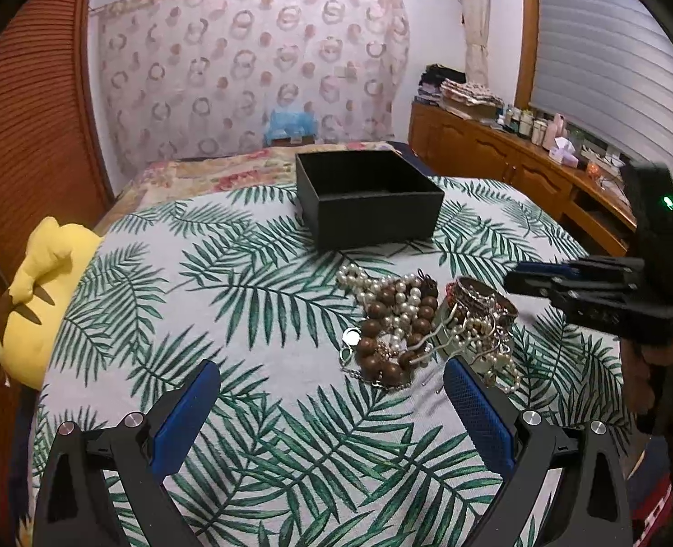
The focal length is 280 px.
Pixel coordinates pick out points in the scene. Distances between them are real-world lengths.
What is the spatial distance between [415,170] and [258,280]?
21.0cm

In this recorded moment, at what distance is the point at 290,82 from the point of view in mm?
1661

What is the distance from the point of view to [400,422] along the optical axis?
0.150m

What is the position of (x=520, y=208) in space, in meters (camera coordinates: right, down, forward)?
(0.304, -0.109, 0.378)

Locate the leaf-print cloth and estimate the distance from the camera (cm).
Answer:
(243, 291), 22.4 cm

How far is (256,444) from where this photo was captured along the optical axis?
0.135 m

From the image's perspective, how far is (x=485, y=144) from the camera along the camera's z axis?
1344mm

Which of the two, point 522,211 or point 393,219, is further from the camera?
point 522,211

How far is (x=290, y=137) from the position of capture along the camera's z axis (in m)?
1.793

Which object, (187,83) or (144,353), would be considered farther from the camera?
(187,83)

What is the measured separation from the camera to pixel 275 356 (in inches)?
7.13

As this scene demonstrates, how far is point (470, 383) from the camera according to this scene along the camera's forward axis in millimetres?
87

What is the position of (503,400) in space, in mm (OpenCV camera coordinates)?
(56, 42, 73)

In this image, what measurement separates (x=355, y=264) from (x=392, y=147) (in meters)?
1.367

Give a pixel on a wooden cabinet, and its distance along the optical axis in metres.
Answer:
(514, 160), 1.173 metres

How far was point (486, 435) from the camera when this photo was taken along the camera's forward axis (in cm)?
6.8

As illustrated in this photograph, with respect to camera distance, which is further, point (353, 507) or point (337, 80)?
point (337, 80)

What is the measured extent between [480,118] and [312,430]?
6.321 ft

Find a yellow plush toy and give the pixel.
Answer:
(40,291)

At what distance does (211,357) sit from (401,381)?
0.428 ft
